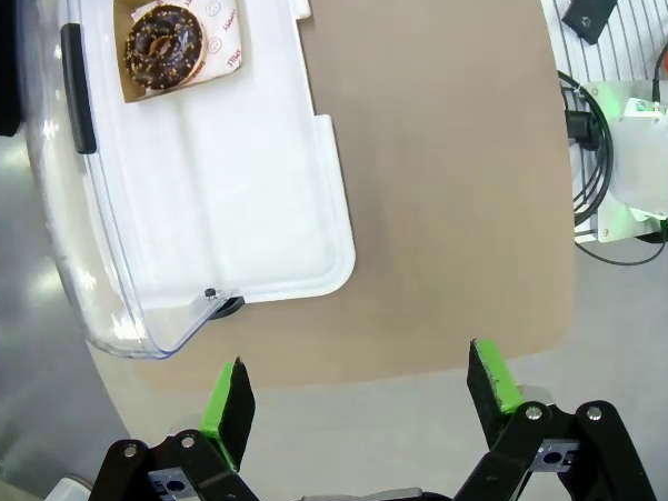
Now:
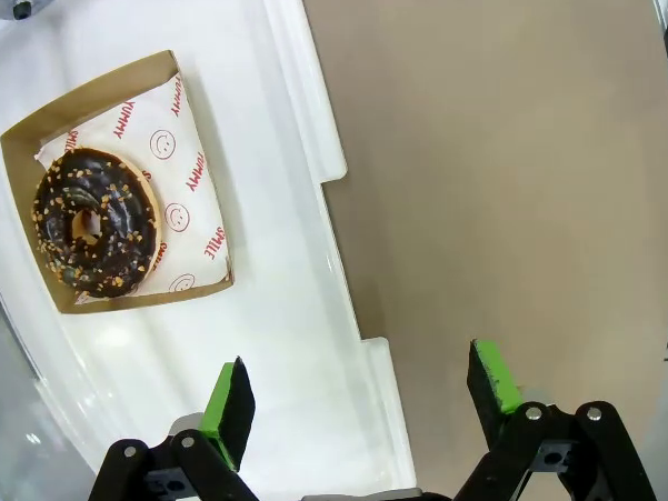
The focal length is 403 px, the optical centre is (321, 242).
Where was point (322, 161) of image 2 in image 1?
[296, 5]
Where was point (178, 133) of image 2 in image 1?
[222, 2]
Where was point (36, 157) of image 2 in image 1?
[132, 15]
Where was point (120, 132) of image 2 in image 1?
[189, 3]
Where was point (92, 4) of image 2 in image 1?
out of view
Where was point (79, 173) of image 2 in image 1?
[164, 13]
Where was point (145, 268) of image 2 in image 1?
[191, 66]
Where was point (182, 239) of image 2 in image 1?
[215, 57]
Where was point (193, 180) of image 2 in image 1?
[227, 25]
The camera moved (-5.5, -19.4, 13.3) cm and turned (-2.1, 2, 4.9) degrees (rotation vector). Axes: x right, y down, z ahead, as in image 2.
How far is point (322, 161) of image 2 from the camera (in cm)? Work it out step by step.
In image 1: (296, 5)
Lens distortion: too large to triangulate
Estimated depth ~ 20.0 cm
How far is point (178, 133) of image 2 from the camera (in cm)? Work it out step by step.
In image 1: (222, 2)
Lens distortion: too large to triangulate
Estimated depth ~ 21.7 cm
